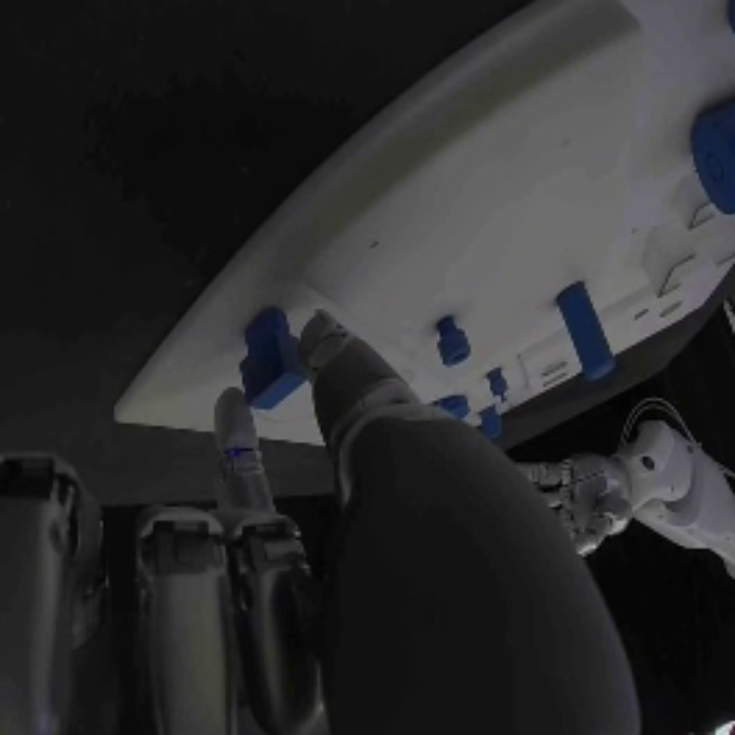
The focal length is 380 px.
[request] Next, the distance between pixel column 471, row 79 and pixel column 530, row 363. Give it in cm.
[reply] 22.7 cm
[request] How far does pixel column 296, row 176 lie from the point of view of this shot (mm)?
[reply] 112 mm
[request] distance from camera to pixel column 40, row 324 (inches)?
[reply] 4.0 in
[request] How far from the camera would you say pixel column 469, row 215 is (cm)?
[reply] 11.6 cm
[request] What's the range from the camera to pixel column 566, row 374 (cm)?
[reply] 35.8 cm
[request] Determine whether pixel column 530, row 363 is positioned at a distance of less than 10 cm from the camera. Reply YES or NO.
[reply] NO
